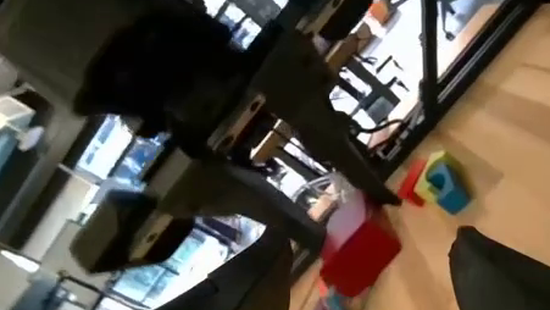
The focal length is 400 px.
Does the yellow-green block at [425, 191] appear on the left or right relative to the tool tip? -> right
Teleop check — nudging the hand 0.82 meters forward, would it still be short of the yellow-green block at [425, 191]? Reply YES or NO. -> NO
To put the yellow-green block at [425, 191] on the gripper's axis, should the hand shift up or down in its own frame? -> down
